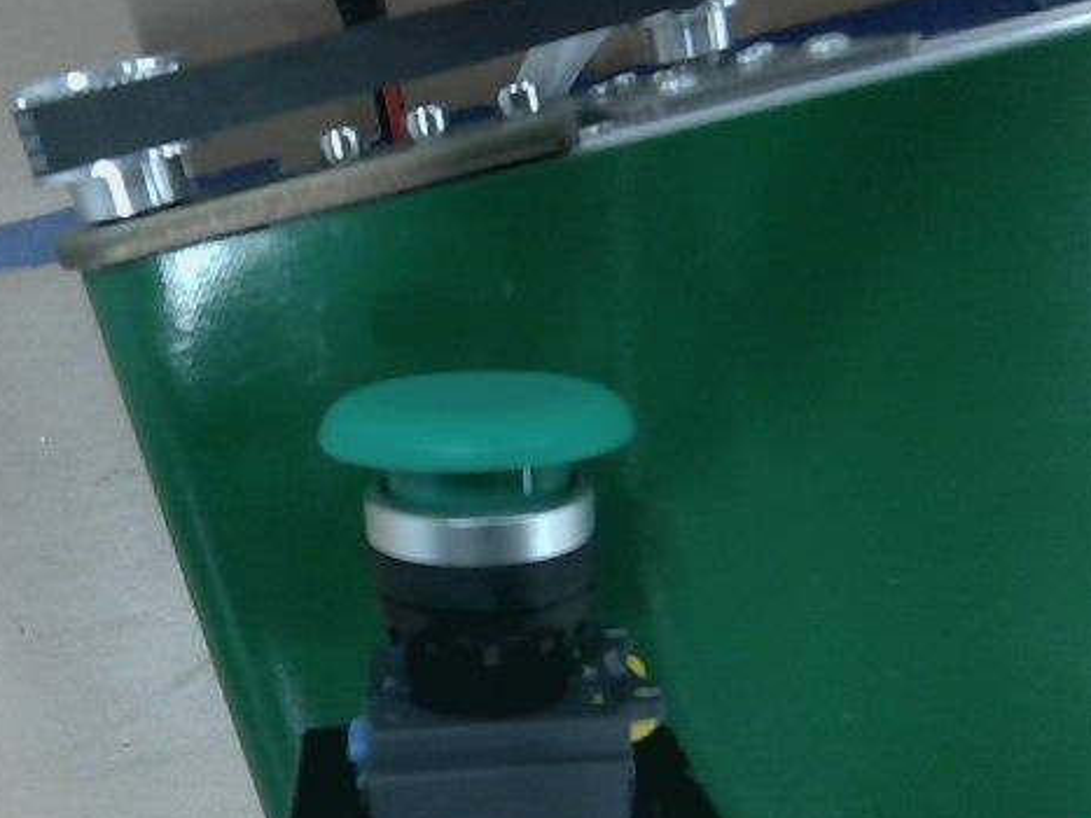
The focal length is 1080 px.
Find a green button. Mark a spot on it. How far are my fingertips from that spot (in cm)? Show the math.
Where the fingertips would meet: pixel (485, 792), depth ≈ 16.0 cm
Green button: pixel (445, 421), depth ≈ 12.0 cm
Forward = object depth - fingertip depth = 12.0 - 16.0 = -4.0 cm
Right of the fingertips ≈ -0.8 cm
Down from the fingertips ≈ -5.5 cm
Total distance = sqrt(forward^2 + right^2 + down^2) = sqrt((-4.0)^2 + (-0.8)^2 + (-5.5)^2) = 6.8 cm
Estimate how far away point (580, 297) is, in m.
0.170
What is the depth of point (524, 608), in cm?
12.5
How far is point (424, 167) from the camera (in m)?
0.161
